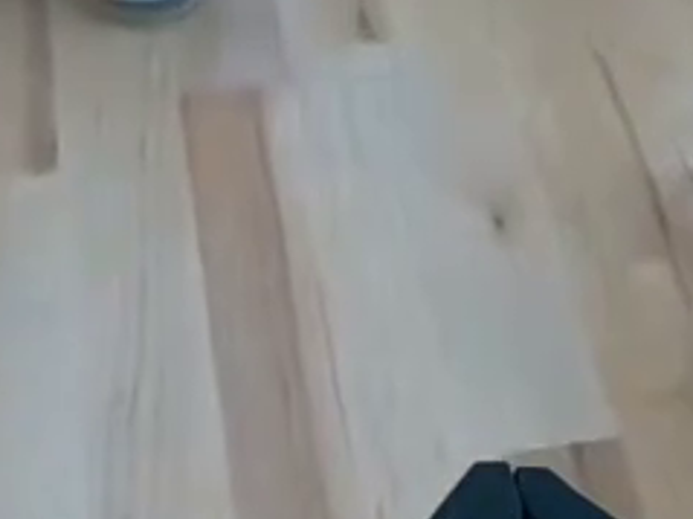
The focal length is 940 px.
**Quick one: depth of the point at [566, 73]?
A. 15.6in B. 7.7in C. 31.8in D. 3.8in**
A. 15.6in

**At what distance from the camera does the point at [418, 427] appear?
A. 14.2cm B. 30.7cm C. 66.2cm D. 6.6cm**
B. 30.7cm

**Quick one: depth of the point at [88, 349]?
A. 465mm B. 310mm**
B. 310mm

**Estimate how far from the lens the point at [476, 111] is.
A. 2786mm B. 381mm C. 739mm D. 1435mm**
B. 381mm

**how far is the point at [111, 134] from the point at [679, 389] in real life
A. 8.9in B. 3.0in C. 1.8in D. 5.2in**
A. 8.9in

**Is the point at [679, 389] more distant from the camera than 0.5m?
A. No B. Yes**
A. No

